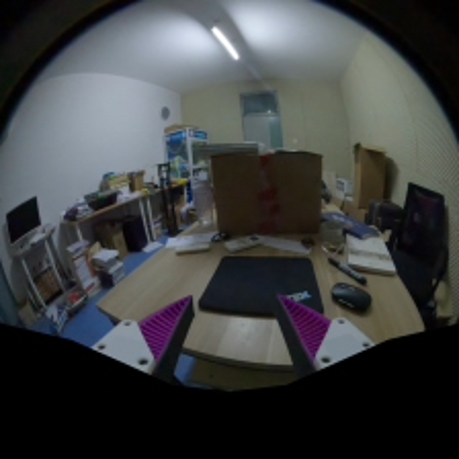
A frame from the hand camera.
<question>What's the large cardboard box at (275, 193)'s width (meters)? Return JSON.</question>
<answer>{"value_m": 0.282}</answer>
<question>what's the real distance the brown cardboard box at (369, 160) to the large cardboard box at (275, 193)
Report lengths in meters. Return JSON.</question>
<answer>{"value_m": 1.820}</answer>
